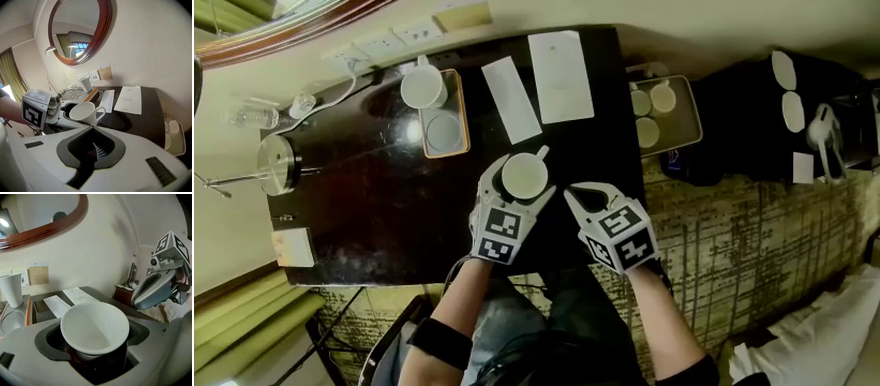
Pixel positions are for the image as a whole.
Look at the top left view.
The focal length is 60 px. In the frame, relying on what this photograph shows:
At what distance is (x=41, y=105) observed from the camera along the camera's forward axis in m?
0.084

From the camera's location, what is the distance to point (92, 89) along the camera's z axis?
0.397 metres

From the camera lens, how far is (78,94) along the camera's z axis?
0.515 meters

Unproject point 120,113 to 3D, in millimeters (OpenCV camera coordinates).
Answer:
(101, 73, 219)

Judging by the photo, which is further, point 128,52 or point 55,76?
point 55,76

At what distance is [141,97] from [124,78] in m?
0.174

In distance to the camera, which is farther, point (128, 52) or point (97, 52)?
point (97, 52)

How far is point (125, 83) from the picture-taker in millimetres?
371

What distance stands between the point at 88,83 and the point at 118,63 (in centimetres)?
23.2

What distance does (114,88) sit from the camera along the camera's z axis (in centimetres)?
38.9

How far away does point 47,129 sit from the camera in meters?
0.093

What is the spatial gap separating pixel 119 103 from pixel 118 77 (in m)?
0.201

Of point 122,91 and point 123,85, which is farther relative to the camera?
point 123,85

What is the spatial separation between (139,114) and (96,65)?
41.4 centimetres

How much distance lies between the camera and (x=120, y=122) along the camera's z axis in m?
0.190

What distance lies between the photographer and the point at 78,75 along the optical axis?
0.567 meters

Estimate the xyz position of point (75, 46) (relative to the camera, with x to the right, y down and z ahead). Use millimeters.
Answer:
(-169, -418, 366)
